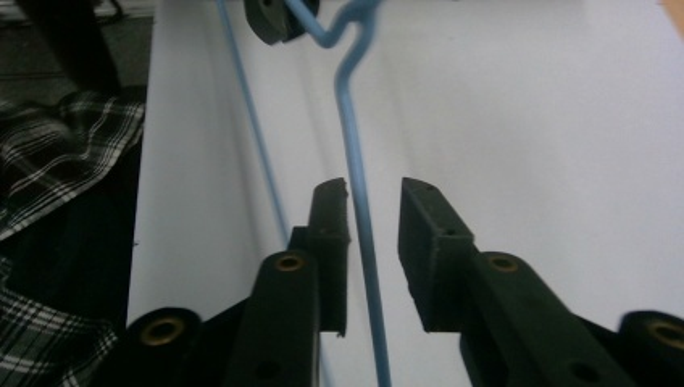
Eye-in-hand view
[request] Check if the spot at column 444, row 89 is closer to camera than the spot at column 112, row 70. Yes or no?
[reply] Yes
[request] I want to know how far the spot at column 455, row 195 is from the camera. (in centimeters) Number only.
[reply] 26.7
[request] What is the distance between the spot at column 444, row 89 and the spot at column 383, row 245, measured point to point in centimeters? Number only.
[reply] 14.9
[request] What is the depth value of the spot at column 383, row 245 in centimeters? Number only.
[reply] 25.0
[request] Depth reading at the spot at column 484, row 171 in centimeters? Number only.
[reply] 27.6
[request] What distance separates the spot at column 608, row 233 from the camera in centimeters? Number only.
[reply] 26.4
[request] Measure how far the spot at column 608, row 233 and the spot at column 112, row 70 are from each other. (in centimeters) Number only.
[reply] 57.5
